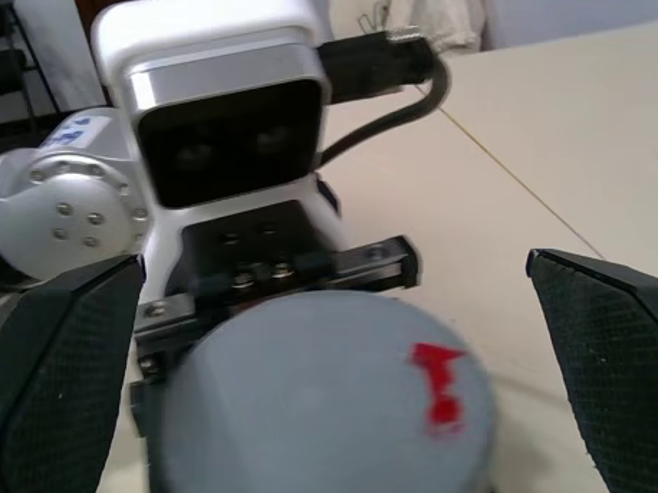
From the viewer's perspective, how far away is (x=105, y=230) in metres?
0.21

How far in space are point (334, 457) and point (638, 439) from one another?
39 mm

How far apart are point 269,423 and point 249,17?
0.08 meters

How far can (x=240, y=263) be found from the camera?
13.5cm

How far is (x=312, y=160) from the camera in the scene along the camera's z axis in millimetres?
146

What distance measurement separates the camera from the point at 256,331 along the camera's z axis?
3.55 inches

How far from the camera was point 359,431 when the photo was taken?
77mm

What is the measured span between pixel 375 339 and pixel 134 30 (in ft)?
0.26

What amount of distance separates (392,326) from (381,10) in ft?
4.28

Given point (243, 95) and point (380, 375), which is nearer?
point (380, 375)

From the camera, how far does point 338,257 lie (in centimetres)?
14.0

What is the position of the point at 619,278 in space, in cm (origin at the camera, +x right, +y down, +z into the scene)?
(4.0, 0.4, 8.1)

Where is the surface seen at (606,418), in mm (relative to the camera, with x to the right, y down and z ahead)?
(39, 24, 82)

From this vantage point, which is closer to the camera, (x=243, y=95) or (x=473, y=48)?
(x=243, y=95)

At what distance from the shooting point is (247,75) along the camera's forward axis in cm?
11.4

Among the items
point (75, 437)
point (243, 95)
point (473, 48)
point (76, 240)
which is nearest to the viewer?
point (75, 437)

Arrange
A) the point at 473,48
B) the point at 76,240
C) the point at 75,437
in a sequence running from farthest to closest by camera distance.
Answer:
1. the point at 473,48
2. the point at 76,240
3. the point at 75,437

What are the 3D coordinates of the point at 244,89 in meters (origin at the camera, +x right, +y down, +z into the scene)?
(-0.017, -0.032, 0.114)

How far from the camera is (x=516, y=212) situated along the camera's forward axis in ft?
1.48

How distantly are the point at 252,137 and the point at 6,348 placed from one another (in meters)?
0.08

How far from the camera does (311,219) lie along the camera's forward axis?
0.15 meters

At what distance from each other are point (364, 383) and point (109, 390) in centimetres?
3.6

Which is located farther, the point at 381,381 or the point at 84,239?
the point at 84,239
